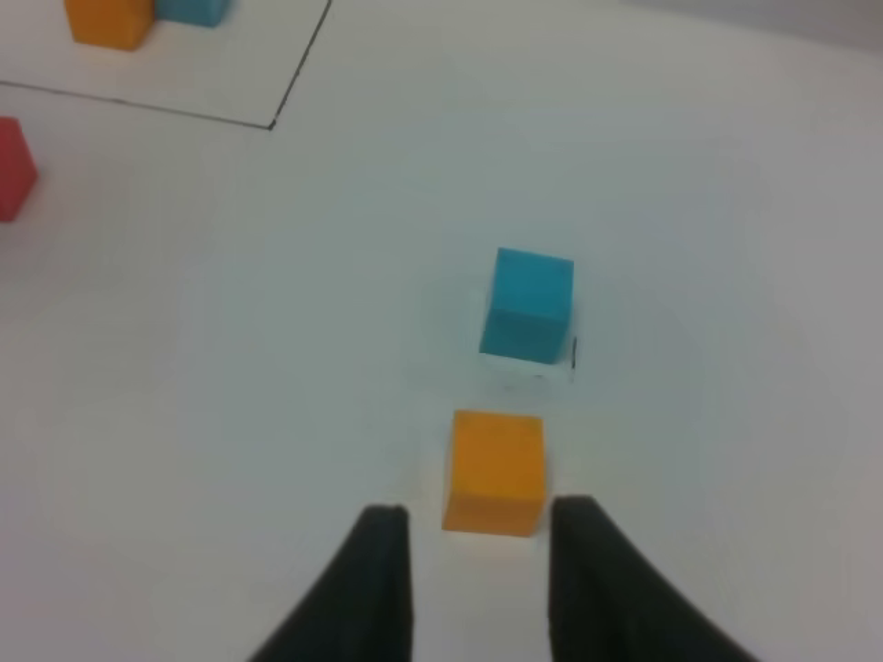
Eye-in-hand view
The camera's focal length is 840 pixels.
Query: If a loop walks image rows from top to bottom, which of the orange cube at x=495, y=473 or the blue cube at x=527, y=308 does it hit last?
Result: the orange cube
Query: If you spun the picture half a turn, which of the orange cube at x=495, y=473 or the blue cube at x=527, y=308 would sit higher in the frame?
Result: the orange cube
